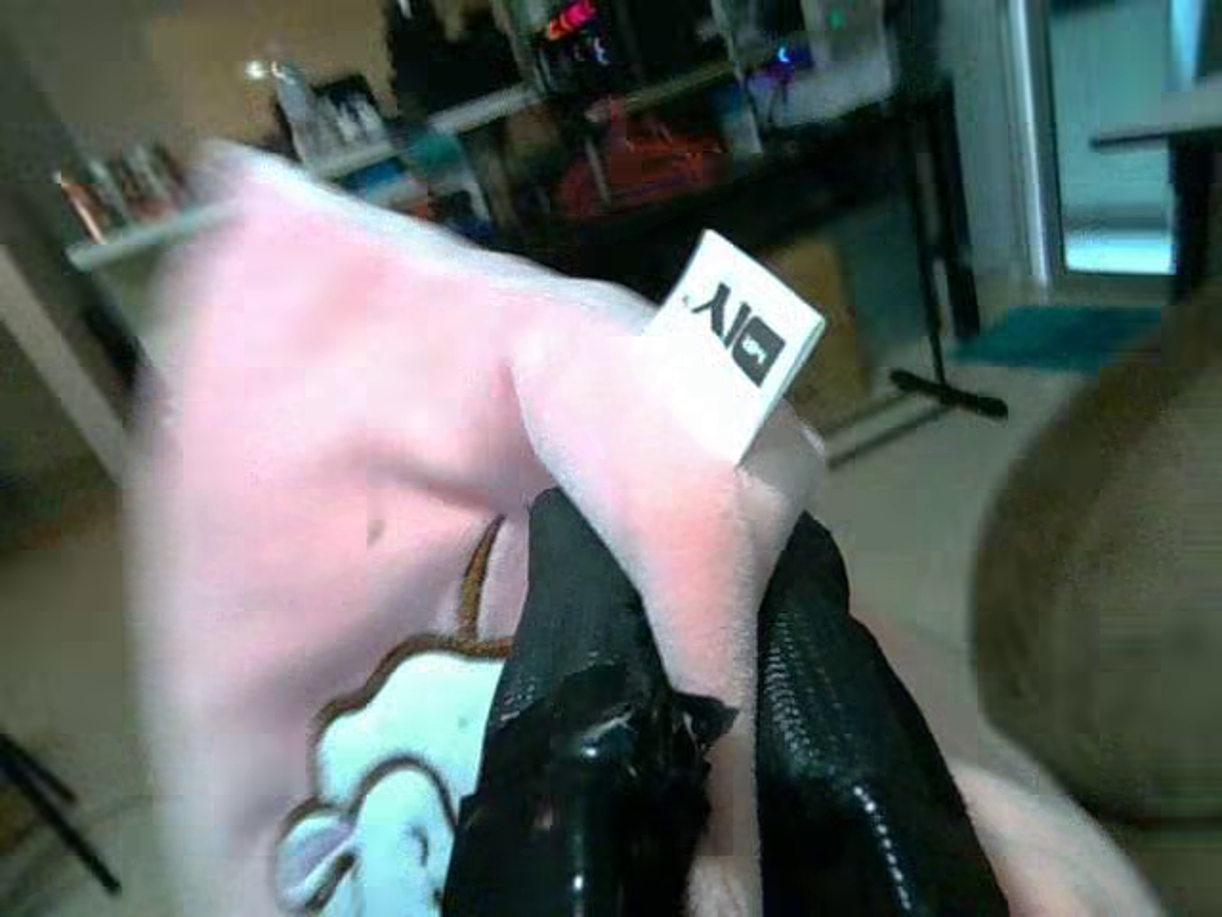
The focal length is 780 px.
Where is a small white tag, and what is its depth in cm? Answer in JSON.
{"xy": [732, 335], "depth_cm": 7.5}
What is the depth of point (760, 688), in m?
0.062
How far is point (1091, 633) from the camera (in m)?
0.501
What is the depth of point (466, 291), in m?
0.122
